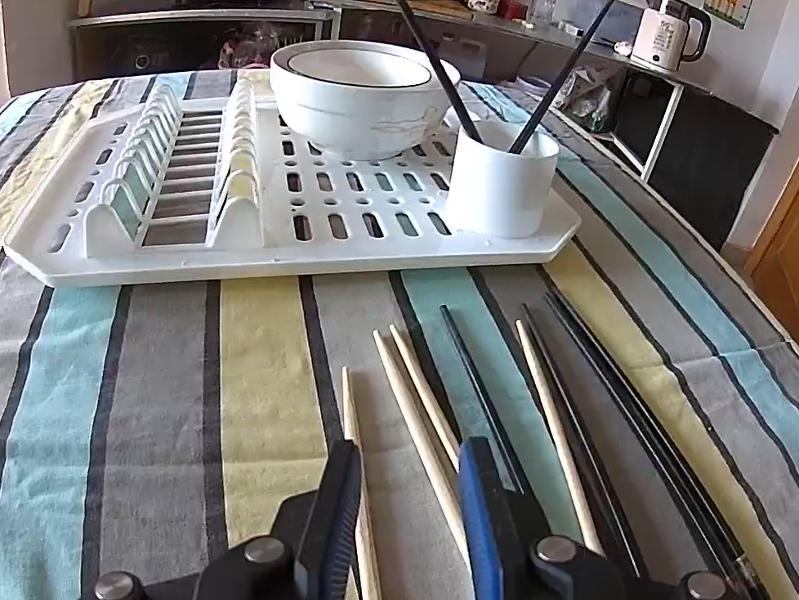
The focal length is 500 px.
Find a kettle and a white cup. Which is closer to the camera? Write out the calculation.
Kettle: pixel (666, 24), depth ≈ 108.9 cm
White cup: pixel (497, 194), depth ≈ 30.6 cm
Compare the depths: 30.6 < 108.9
Closer to the camera: white cup
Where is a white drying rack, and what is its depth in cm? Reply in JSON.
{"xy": [167, 187], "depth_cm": 32.3}
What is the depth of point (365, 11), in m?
1.32
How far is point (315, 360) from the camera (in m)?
0.24
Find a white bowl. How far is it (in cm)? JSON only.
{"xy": [362, 99], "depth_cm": 32.1}
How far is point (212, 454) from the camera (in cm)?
19.0
